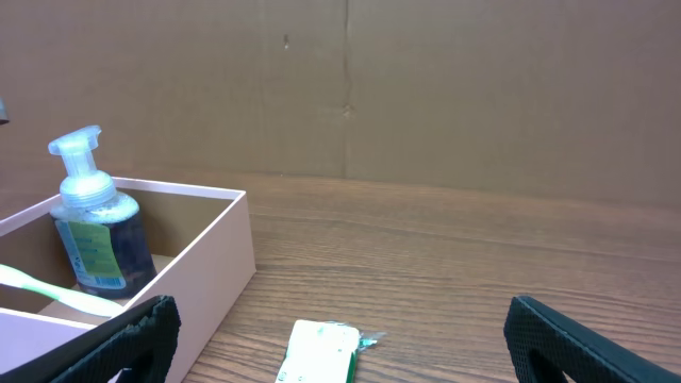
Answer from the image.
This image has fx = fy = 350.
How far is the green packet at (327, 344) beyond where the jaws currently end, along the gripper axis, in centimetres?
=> 13 centimetres
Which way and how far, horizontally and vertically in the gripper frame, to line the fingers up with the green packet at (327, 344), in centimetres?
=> 1 centimetre to the left, then 16 centimetres down
